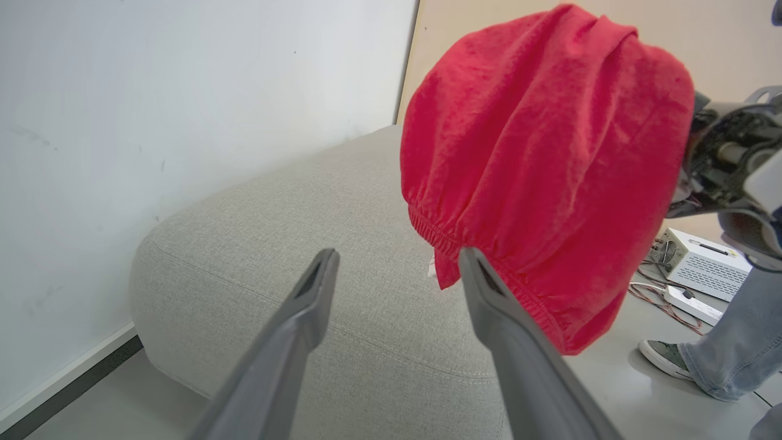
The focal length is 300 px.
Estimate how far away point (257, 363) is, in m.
0.063
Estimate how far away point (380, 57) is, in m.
1.176
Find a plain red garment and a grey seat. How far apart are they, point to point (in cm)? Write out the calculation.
Plain red garment: pixel (547, 121), depth ≈ 14.5 cm
Grey seat: pixel (400, 384), depth ≈ 31.2 cm
Gap in the image plane ≈ 22.5 cm
Depth gap = 31.2 − 14.5 = 16.7 cm
Distance = √(gap in the image plane² + depth gap²) = √(22.5² + 16.7²) = 28.0 cm
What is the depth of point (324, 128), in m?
0.963
